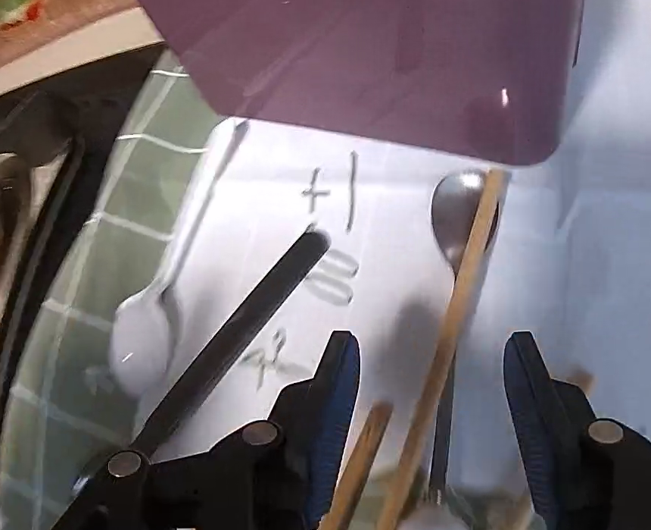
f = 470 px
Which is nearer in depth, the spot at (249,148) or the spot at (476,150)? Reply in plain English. Looks like the spot at (476,150).
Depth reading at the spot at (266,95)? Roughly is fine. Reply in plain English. Somewhere near 19 cm.
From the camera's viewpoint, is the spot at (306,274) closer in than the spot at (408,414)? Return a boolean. false
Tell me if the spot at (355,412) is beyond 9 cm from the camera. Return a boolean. true
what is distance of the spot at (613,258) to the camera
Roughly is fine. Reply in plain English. Estimated at 14 cm.
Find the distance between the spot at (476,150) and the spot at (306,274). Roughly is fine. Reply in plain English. They're about 8 cm apart.
